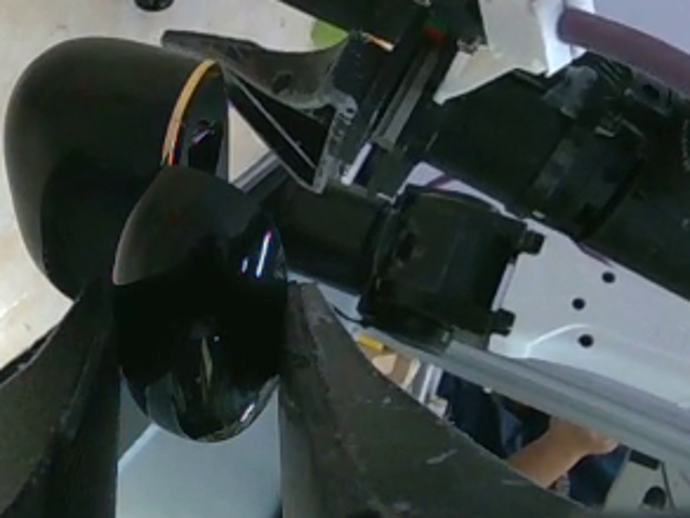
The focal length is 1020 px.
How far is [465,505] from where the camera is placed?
8.0 centimetres

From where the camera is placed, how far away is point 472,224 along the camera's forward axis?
57.2 centimetres

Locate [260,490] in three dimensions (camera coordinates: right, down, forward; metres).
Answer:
(-0.076, 0.196, 0.880)

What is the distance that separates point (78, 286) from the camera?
13.9cm

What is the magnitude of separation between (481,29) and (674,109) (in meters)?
0.067

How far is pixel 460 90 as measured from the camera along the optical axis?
292 millimetres

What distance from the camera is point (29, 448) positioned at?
86 mm

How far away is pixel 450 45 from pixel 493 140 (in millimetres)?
40

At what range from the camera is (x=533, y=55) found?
25.0 cm

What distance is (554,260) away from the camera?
1.861ft

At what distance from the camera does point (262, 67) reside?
0.326 metres

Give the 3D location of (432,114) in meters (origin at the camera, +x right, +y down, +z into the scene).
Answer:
(0.024, -0.042, 0.298)

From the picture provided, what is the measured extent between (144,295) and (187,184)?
0.015m

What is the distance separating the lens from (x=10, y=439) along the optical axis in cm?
8.8

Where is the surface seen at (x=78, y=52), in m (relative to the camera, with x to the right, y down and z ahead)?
(-0.038, -0.029, 0.139)
